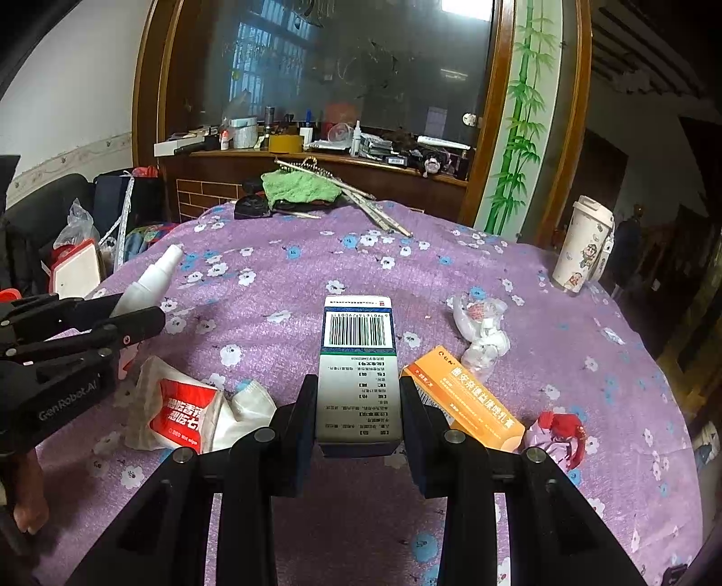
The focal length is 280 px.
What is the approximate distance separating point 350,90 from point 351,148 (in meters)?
0.25

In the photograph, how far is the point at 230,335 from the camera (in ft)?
0.75

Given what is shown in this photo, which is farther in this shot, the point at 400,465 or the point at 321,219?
the point at 321,219

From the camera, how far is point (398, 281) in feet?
1.11

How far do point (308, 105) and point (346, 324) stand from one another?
0.94 m

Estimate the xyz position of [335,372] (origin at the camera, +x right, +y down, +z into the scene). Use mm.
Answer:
(-8, 26, 116)

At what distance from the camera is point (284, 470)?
6.9 centimetres

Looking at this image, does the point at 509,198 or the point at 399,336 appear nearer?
the point at 399,336

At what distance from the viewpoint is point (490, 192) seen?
2.546ft

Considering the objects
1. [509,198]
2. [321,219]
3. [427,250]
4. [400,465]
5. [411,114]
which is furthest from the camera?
[509,198]

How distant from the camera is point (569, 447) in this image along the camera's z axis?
5.58 inches

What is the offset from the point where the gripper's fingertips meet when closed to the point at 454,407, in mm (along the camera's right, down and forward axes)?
(69, 32, 51)

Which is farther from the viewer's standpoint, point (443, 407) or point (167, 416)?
point (443, 407)

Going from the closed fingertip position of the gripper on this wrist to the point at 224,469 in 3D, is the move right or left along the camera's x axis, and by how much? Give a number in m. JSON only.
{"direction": "left", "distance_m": 0.041}

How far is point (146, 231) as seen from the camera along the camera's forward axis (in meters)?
0.83

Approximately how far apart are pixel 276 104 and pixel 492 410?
3.519ft

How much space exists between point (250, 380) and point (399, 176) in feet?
2.18

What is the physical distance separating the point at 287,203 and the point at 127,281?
1.002ft

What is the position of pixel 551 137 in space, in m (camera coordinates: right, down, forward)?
(0.619, -0.551, 0.580)

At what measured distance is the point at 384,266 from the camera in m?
0.35

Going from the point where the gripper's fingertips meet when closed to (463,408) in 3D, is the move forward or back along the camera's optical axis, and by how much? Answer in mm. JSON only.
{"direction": "forward", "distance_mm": 50}

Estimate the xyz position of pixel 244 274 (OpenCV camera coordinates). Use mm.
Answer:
(-130, -43, 306)

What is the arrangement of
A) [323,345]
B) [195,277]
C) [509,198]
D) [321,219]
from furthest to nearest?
1. [509,198]
2. [321,219]
3. [195,277]
4. [323,345]

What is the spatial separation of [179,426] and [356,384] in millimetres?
112

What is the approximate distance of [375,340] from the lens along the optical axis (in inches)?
5.03

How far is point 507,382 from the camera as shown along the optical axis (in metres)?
0.23

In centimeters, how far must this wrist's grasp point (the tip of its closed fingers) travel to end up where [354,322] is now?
3.1
